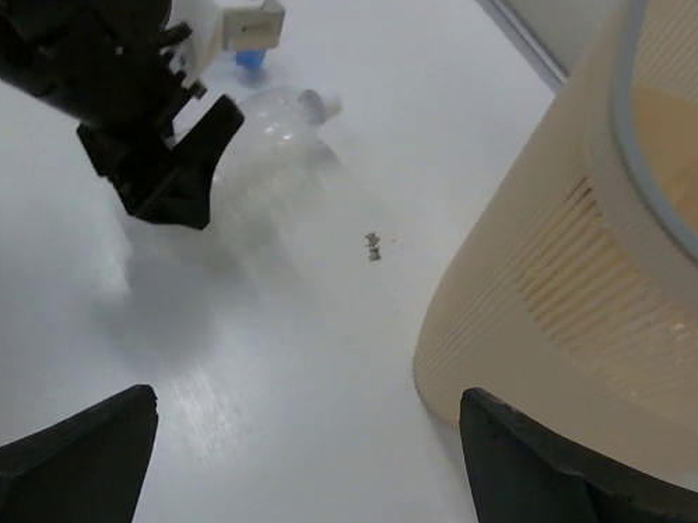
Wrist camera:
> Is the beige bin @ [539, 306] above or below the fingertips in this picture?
Above.
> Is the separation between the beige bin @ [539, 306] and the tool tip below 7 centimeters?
No.
